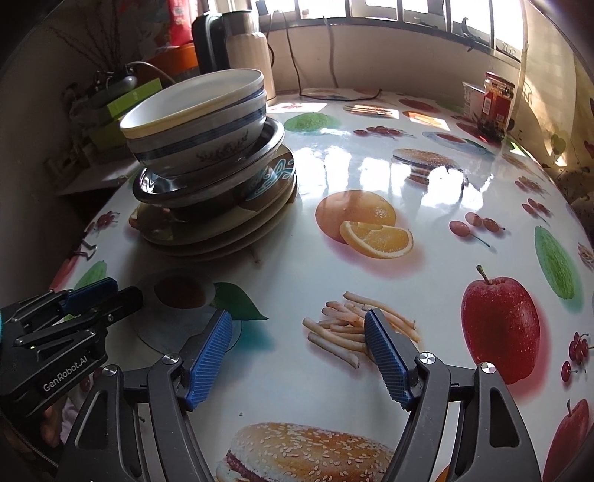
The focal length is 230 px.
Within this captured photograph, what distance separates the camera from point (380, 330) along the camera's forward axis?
95 mm

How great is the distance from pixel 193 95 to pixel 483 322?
0.936ft

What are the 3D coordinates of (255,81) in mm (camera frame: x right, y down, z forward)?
(-26, -106, 111)

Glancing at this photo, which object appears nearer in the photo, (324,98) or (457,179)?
(457,179)

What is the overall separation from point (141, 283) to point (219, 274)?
0.252 feet

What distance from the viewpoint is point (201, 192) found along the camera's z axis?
12.4cm

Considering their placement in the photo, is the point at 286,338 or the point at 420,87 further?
the point at 420,87

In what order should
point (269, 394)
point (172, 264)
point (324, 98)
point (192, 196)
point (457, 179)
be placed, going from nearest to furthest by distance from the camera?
point (269, 394) < point (192, 196) < point (172, 264) < point (457, 179) < point (324, 98)

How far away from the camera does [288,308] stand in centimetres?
13.4

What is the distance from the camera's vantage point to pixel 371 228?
16.5 centimetres

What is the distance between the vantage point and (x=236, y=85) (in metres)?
0.148

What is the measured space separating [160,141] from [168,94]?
9.7cm

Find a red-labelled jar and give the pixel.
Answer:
[496, 104]

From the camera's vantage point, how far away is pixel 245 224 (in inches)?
5.70

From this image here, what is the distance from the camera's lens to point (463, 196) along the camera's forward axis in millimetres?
179

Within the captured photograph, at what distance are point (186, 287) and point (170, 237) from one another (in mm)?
39

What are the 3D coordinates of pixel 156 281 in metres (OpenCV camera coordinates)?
(-0.114, 0.024, 0.159)

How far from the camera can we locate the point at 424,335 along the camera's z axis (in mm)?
111
